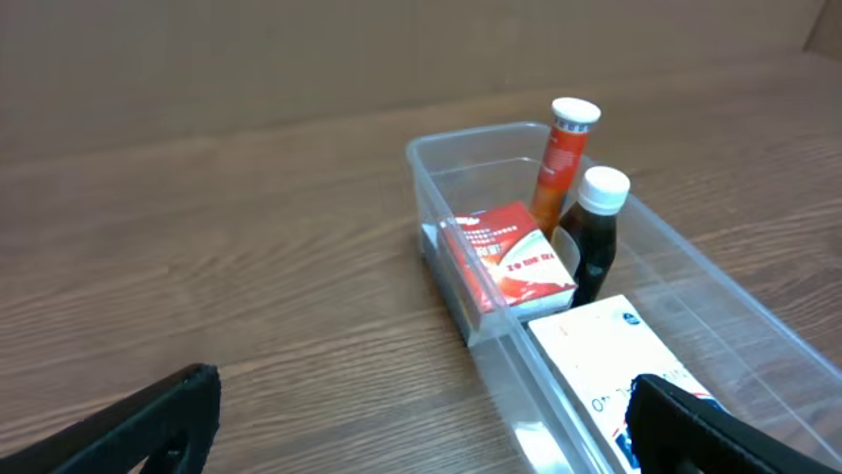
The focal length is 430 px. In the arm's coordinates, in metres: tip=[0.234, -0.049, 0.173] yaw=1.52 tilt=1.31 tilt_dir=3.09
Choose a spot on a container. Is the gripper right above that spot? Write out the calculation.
Container: pixel (765, 373)
Where the gripper would land: below the picture
Offset right in the picture ≈ 0.193 m
Offset up in the picture ≈ 0.080 m
Picture right, in the arm's axes = (cos(yaw), sin(yaw)) = (cos(1.52), sin(1.52)) = (0.051, 0.999)
Picture up, in the arm's axes = (-sin(yaw), cos(yaw)) = (-0.999, 0.051)
Move = offset right * picture right + offset up * picture up = 0.193 * (0.051, 0.999) + 0.080 * (-0.999, 0.051) = (-0.070, 0.197) m
Target = tip + move = (0.234, -0.049) + (-0.070, 0.197) = (0.164, 0.148) m
Distance to move = sqrt((-0.070)^2 + 0.197^2) = 0.209 m
Lined up (within 0.02 m)? 0.209 >= 0.02, so no
